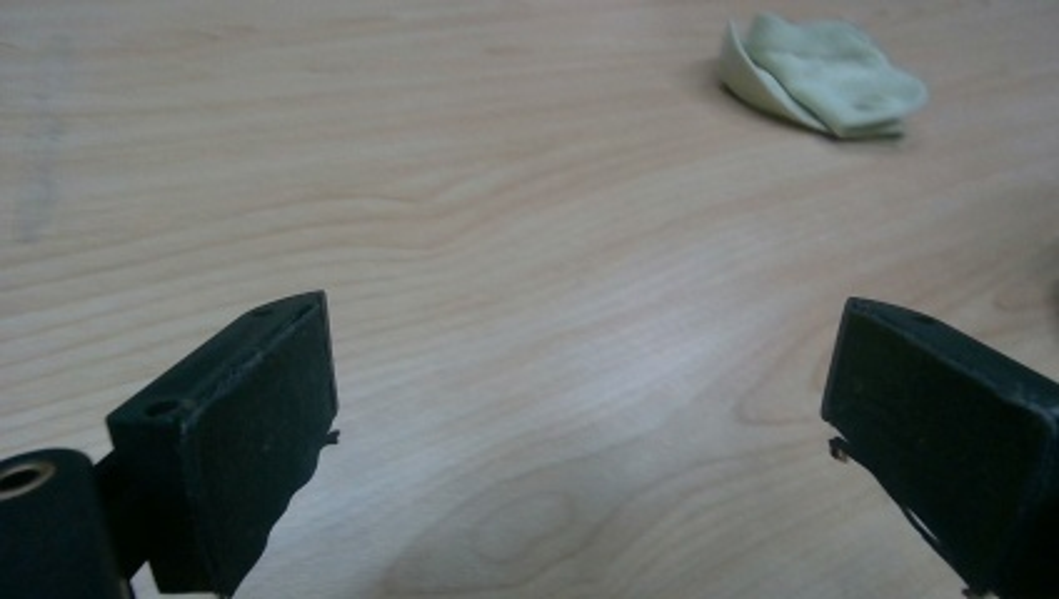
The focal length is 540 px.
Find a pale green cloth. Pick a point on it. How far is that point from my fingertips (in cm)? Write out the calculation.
Where the fingertips would meet: pixel (575, 335), depth ≈ 11.4 cm
Pale green cloth: pixel (807, 71), depth ≈ 27.2 cm
Forward = object depth − fingertip depth = 27.2 − 11.4 = 15.8 cm
Right of the fingertips ≈ 13.1 cm
Down from the fingertips ≈ -12.3 cm
Straight-line distance = √(forward² + right² + down²) = √(15.8² + 13.1² + (-12.3)²) = 23.9 cm
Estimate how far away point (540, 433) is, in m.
0.140
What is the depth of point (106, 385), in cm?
13.7
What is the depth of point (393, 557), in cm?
11.6
